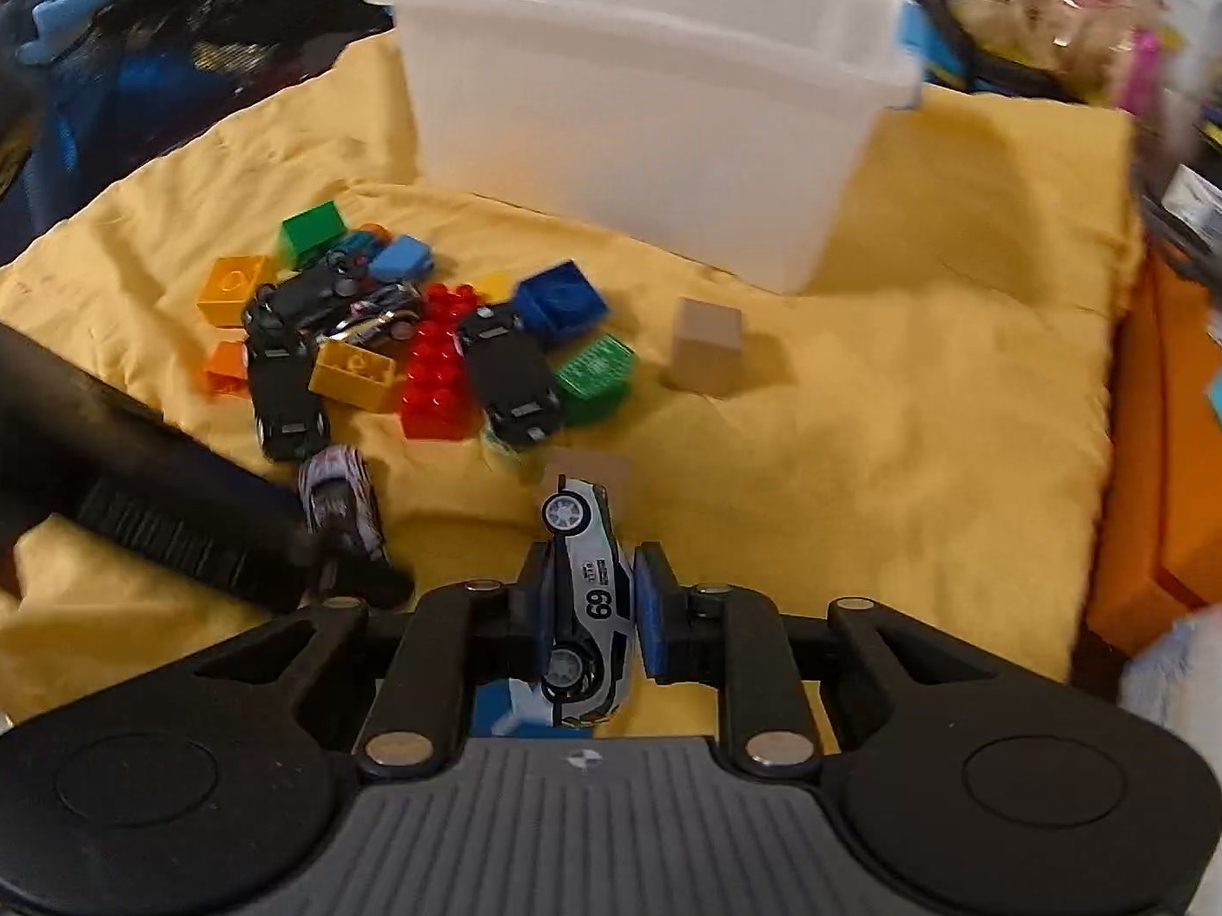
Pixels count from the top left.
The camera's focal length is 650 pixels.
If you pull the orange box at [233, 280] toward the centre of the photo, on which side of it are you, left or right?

Right.

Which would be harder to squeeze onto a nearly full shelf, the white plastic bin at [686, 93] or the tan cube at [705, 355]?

The white plastic bin.

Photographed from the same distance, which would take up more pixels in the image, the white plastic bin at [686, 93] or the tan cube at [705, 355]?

The white plastic bin.

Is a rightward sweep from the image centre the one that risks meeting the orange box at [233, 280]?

No.

